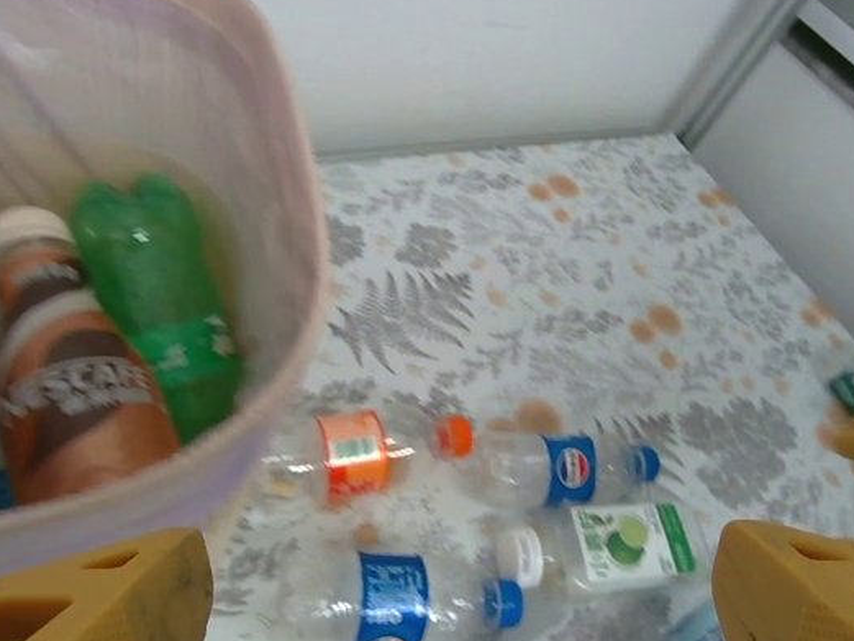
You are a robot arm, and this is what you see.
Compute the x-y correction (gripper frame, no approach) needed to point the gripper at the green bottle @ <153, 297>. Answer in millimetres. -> The alignment correction needed for the green bottle @ <153, 297> in the tool frame is 144 mm left and 50 mm down.
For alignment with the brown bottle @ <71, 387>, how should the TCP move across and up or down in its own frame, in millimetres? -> Aligning the claw with the brown bottle @ <71, 387> in the gripper frame takes 140 mm left and 51 mm down.
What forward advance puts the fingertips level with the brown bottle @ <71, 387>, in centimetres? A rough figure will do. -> The gripper's remaining advance to be level with the brown bottle @ <71, 387> is 13 cm.
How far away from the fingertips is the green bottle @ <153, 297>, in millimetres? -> Measured at the fingertips, my distance to the green bottle @ <153, 297> is 257 mm.
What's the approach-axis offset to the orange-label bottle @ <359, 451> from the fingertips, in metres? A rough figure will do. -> In the pointing direction, the distance still to close between the jaws and the orange-label bottle @ <359, 451> is 0.27 m.
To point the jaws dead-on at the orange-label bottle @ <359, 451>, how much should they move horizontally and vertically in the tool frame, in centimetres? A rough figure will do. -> To line the gripper up with the orange-label bottle @ <359, 451> in its own frame, it should move 6 cm left and 19 cm down.
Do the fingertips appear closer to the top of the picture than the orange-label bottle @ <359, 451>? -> No.
